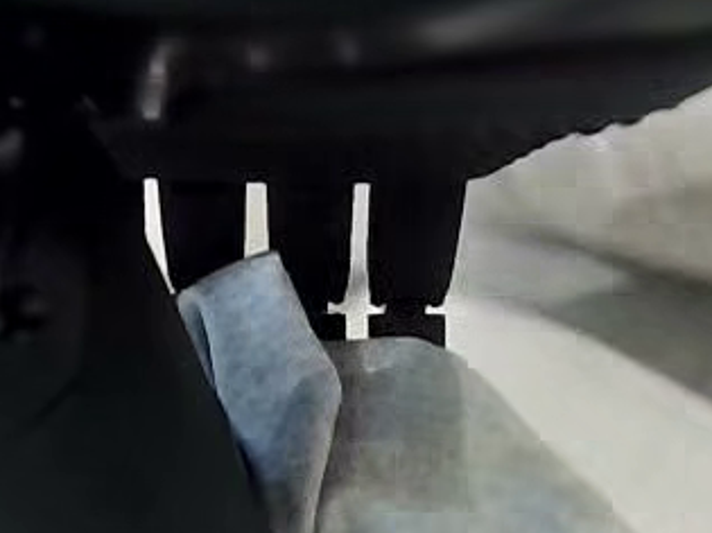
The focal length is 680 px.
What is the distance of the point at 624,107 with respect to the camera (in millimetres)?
72

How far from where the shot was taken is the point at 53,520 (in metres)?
0.058

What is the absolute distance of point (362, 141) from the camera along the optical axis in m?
0.069

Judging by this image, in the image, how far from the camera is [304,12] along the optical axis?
0.054 metres

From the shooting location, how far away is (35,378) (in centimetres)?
5.3

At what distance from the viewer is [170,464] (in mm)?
65

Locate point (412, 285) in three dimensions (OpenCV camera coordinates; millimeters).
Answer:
(11, 4, 141)

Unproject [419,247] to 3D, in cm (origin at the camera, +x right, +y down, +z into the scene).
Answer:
(1.2, -0.3, 13.6)

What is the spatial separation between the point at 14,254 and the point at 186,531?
35 mm

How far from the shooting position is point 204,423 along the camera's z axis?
70 mm

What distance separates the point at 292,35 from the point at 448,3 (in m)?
0.012

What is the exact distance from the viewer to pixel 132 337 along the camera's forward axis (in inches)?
2.38

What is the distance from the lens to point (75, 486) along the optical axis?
0.058m

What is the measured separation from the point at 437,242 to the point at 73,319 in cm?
9.2

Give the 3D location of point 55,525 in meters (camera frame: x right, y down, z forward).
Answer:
(-0.028, 0.024, 0.058)

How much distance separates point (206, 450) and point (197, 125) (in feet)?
0.110

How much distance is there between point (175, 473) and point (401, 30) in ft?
0.149

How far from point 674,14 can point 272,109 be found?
34 mm
